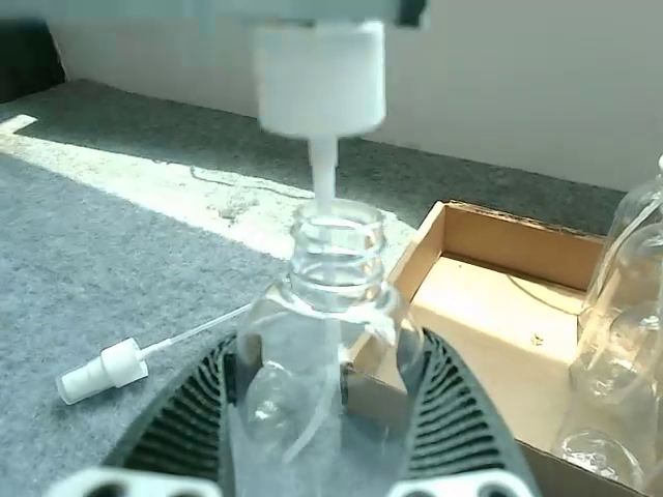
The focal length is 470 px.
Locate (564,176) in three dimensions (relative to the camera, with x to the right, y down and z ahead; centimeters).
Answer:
(19.5, -6.4, 41.3)

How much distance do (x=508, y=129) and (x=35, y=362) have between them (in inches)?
15.45

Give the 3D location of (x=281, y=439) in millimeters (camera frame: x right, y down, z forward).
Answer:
(-14, 42, 103)

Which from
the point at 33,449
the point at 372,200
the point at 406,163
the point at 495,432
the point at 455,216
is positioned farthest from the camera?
the point at 406,163

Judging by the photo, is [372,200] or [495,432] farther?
[372,200]

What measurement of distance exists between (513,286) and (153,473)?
0.272 metres

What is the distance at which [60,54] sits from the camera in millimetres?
637

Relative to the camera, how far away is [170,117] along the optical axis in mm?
541

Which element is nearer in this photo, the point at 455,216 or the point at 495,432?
the point at 495,432

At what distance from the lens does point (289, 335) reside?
10.0cm

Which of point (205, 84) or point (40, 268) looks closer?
point (40, 268)

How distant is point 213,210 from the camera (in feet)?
1.270

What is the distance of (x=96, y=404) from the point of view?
245 millimetres

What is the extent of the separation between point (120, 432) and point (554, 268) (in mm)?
270

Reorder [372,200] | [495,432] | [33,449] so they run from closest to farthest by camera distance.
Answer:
[495,432] < [33,449] < [372,200]

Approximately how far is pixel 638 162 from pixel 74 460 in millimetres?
434

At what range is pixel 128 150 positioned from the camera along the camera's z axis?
478mm

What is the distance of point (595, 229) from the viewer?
1.167 ft

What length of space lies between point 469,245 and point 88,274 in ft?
0.875

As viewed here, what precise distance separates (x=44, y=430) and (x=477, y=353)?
23.0 cm

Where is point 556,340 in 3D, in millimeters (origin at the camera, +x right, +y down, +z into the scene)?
(124, 53, 271)

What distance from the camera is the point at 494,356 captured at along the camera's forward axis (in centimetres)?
26.3

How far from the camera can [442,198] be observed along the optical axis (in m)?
0.394
